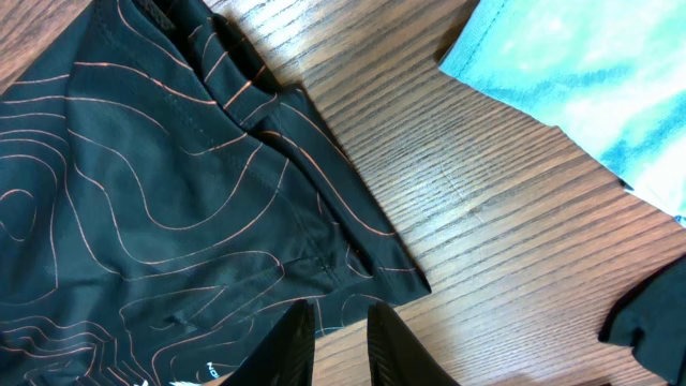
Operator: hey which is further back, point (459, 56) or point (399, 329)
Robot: point (459, 56)
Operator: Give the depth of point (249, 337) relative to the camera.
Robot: Depth: 22.8 cm.
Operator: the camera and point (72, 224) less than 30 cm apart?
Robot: Yes.
